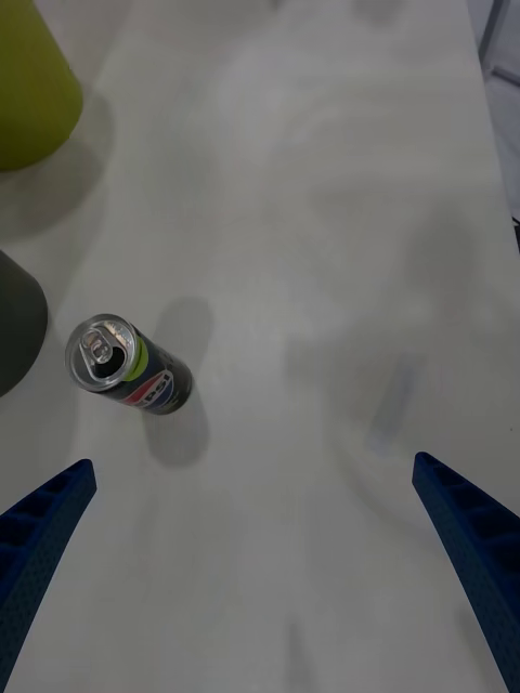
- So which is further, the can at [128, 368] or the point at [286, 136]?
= point at [286, 136]
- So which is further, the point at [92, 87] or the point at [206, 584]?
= point at [92, 87]
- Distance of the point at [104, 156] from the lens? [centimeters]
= 46.4
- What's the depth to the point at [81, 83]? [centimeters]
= 50.6
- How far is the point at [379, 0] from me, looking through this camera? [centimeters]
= 44.8
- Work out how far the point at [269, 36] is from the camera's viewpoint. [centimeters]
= 46.5
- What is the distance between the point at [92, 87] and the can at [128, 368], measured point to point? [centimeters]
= 41.5
